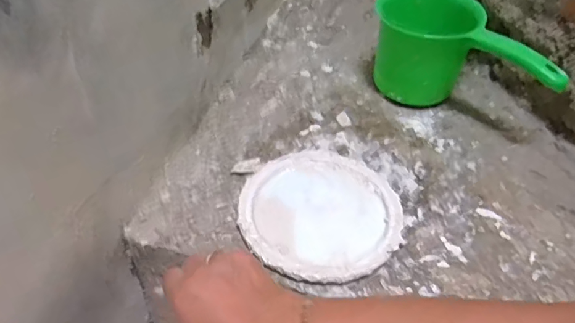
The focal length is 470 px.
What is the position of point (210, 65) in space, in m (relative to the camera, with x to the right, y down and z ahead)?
(-0.098, -0.123, 0.596)

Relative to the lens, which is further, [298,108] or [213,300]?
[298,108]

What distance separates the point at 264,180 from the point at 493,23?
14.80 inches

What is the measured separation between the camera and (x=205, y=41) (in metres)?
0.560

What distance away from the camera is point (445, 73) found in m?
0.625

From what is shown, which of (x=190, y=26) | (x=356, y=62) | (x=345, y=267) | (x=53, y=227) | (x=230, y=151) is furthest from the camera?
(x=356, y=62)

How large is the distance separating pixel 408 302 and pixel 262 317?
107 millimetres

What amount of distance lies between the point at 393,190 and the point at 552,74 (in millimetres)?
218

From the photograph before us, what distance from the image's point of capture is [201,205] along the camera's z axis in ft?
1.708

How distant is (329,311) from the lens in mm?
341

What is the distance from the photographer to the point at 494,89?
0.668 meters

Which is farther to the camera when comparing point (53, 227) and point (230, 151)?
point (230, 151)

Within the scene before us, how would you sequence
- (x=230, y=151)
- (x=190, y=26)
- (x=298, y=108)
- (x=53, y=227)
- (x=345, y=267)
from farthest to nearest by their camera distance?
(x=298, y=108), (x=230, y=151), (x=190, y=26), (x=345, y=267), (x=53, y=227)

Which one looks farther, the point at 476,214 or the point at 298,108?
the point at 298,108

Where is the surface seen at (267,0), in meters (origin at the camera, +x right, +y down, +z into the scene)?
(-0.031, -0.252, 0.732)

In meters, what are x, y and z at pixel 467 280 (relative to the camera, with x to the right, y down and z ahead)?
(0.180, 0.119, 0.466)

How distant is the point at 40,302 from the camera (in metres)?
0.388

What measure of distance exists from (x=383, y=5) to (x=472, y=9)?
113mm

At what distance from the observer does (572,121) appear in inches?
22.10

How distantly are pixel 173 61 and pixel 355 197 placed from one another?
0.249 metres

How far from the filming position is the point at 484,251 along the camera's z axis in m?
0.492

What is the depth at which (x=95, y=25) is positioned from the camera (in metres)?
0.363

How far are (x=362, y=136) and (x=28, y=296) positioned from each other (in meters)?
0.415
